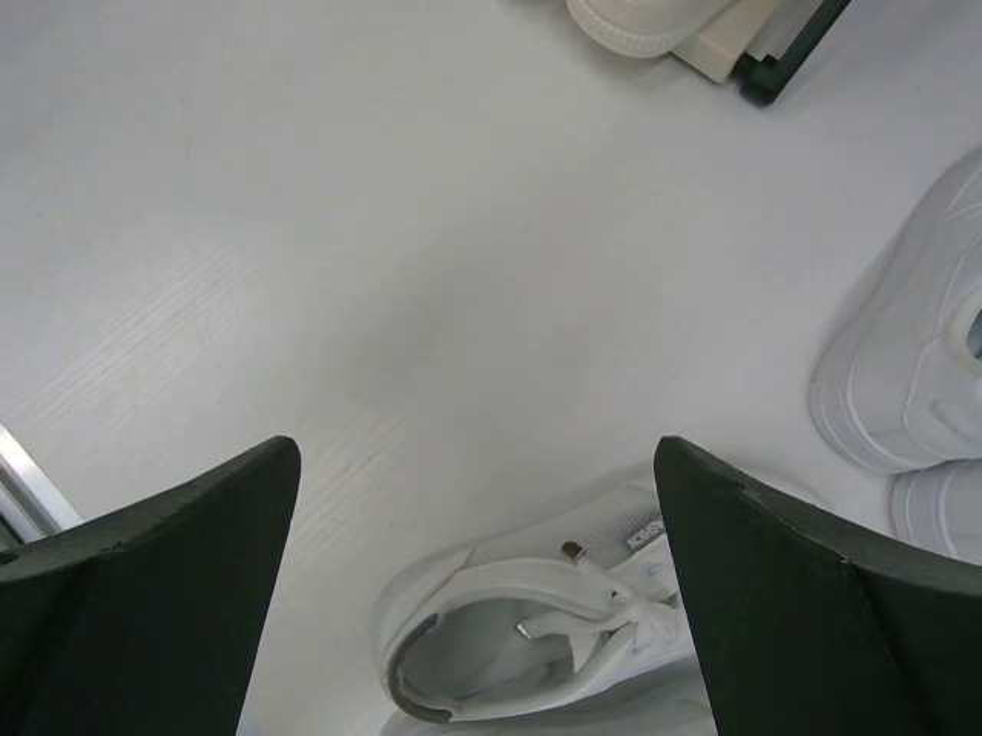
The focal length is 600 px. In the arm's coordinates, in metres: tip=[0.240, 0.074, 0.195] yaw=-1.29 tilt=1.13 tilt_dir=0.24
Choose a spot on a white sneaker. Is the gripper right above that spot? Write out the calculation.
White sneaker: at (530, 620)
Going straight down, the gripper lands at: (455, 497)
Gap right in the picture ≈ 0.031 m
Gap up in the picture ≈ -0.056 m
Picture right, in the arm's axes = (cos(yaw), sin(yaw)) = (cos(-1.29), sin(-1.29)) = (0.277, -0.961)
Picture up, in the arm's axes = (-sin(yaw), cos(yaw)) = (0.961, 0.277)
Move = gap right × picture right + gap up × picture up = 0.031 × (0.277, -0.961) + (-0.056) × (0.961, 0.277) = (-0.045, -0.045) m
Goal = tip + move = (0.240, 0.074) + (-0.045, -0.045) = (0.195, 0.029) m
Length of the move = √((-0.045)² + (-0.045)²) = 0.064 m
Lined up (within 0.02 m)? 0.064 ≥ 0.02, so no
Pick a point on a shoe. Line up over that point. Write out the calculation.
Shoe: at (895, 394)
Going straight down, the gripper lands at: (455, 497)
Gap right in the picture ≈ 0.207 m
Gap up in the picture ≈ 0.043 m
Picture right, in the arm's axes = (cos(yaw), sin(yaw)) = (cos(-1.29), sin(-1.29)) = (0.277, -0.961)
Picture up, in the arm's axes = (-sin(yaw), cos(yaw)) = (0.961, 0.277)
Move = gap right × picture right + gap up × picture up = 0.207 × (0.277, -0.961) + 0.043 × (0.961, 0.277) = (0.099, -0.187) m
Goal = tip + move = (0.240, 0.074) + (0.099, -0.187) = (0.339, -0.113) m
Length of the move = √(0.099² + (-0.187)²) = 0.212 m
Already lined up (within 0.02 m)? 0.212 ≥ 0.02, so no
